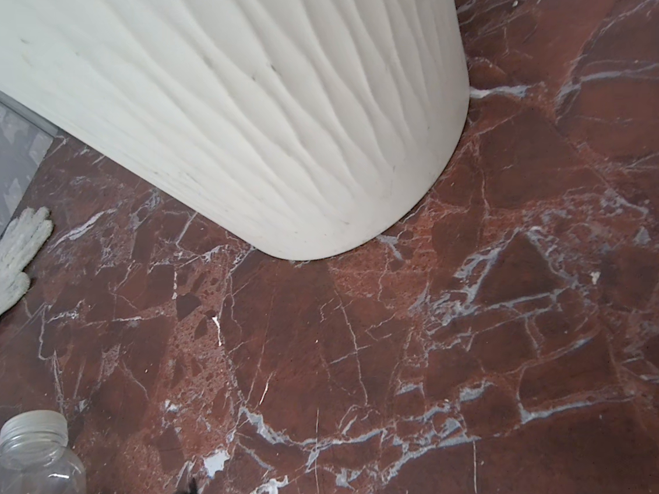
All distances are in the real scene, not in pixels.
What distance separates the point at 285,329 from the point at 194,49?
0.172 m

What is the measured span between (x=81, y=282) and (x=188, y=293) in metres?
0.179

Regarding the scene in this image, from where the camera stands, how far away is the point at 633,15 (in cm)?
23.8

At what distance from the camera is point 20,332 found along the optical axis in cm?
48.1

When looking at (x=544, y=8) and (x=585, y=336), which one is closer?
(x=585, y=336)

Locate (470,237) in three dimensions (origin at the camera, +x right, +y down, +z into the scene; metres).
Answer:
(0.086, -0.005, 0.231)

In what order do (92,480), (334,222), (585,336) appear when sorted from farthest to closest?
(92,480) > (334,222) > (585,336)

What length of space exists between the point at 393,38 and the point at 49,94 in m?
0.143

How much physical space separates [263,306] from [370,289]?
88mm

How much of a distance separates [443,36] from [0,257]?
2.067ft

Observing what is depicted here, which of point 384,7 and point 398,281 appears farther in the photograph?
point 398,281

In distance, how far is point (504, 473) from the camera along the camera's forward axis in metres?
0.167

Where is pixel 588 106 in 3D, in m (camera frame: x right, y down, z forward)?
(0.156, -0.078, 0.227)

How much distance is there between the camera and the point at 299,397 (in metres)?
0.246

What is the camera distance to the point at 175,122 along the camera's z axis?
0.587ft

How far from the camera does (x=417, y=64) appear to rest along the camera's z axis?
206 millimetres

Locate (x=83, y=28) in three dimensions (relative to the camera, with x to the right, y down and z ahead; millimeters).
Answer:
(-78, -65, 146)

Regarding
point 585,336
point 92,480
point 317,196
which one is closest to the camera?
point 585,336

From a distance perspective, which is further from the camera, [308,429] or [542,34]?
[542,34]

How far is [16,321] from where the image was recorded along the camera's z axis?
49.7 cm

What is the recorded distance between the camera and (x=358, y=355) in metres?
0.237

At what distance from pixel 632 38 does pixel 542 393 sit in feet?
0.691

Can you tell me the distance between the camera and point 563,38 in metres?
0.259
